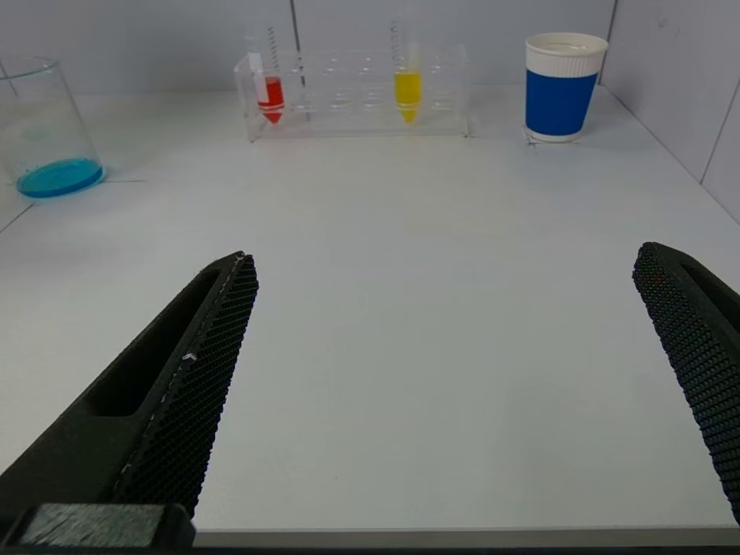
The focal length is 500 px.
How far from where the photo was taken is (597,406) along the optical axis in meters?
0.250

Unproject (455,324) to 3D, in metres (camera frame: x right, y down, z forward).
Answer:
(0.053, 0.029, 0.306)

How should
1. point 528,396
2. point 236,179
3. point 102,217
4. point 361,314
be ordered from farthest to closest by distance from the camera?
point 236,179 → point 102,217 → point 361,314 → point 528,396

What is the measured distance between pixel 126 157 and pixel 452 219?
1.160 feet

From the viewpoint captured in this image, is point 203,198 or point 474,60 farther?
point 474,60

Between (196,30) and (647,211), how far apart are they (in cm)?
57.9

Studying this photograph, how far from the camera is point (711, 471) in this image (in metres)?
0.216

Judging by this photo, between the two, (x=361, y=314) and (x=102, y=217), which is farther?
(x=102, y=217)

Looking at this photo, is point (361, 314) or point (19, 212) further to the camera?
point (19, 212)

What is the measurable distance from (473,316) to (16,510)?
26.7cm

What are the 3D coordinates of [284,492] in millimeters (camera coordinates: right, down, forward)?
(-38, 97, 228)

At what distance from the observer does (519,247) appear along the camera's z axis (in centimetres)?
36.5

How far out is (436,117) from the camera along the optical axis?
0.546 m

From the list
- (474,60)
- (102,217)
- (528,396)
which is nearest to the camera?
(528,396)

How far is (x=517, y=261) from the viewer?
1.154 feet

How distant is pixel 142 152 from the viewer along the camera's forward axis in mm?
547

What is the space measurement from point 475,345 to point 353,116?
0.348 m

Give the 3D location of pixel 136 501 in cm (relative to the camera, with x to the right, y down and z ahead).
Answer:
(-3.2, 3.1, 7.1)

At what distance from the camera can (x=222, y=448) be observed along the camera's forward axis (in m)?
0.249

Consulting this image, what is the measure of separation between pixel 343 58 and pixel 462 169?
0.955 ft

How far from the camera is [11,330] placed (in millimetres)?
331

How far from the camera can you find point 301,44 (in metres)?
0.658
